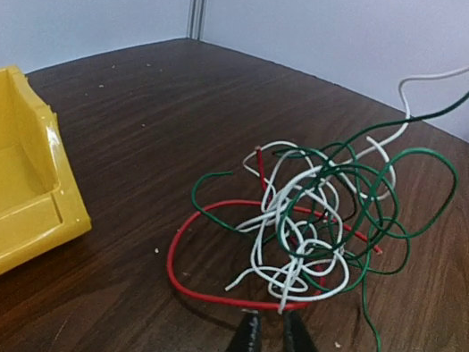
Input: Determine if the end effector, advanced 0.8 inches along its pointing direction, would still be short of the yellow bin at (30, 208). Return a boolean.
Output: True
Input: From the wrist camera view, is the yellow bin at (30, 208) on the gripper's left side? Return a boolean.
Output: True
